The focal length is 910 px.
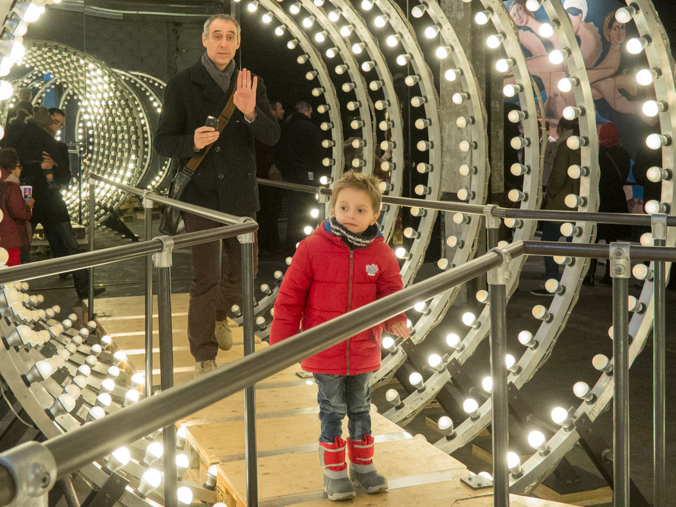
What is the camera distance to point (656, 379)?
281 cm

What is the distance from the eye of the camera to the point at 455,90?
9492 mm

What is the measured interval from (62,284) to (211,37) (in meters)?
5.83

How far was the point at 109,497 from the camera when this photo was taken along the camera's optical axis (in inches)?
142

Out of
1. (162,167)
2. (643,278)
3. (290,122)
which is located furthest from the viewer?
(162,167)

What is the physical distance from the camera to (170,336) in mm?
3213

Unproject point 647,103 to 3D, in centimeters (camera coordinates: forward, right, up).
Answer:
(425, 142, 69)

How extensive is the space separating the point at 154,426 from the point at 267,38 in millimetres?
10784

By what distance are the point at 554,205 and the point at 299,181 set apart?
127 inches

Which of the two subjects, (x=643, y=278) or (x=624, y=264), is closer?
(x=624, y=264)

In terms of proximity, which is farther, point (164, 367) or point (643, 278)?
point (643, 278)

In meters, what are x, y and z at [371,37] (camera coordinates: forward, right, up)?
(6.71, 0.24, 1.58)

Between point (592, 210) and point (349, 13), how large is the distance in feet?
9.05

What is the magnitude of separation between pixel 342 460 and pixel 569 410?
136 cm

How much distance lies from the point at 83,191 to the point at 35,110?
3201 mm

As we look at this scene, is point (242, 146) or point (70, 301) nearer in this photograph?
point (242, 146)

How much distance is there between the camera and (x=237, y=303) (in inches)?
247

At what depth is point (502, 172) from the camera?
31.7 ft

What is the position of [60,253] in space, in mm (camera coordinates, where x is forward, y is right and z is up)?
(8153, -2511, -3)

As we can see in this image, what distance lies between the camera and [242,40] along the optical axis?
11.0 meters

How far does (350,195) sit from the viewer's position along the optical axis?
362 cm

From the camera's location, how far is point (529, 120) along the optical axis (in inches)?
208

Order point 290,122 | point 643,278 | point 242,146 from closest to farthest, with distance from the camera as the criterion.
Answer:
point 643,278
point 242,146
point 290,122
